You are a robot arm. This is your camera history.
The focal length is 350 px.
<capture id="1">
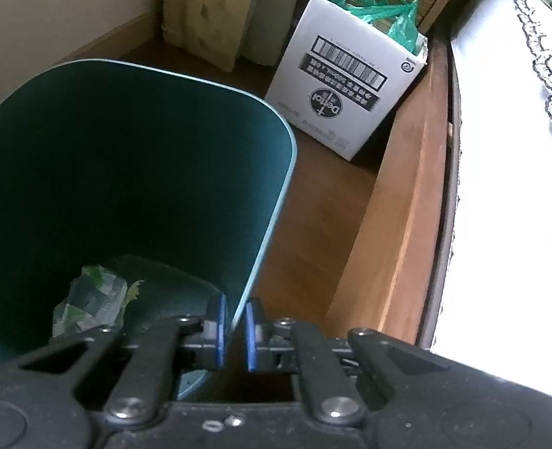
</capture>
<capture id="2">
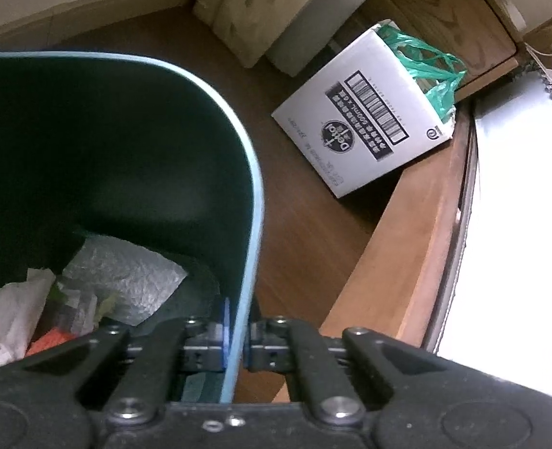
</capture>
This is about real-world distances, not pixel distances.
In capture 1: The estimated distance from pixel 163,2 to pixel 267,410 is 733 millimeters.
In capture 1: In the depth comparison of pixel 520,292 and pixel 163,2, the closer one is pixel 520,292.
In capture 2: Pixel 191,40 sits 588 millimeters from the camera.
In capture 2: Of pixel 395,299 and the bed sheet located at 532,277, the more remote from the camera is pixel 395,299.
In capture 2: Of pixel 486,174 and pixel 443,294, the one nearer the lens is pixel 443,294.
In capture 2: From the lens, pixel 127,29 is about 506 millimeters away.
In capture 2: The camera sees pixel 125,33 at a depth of 502 millimeters.
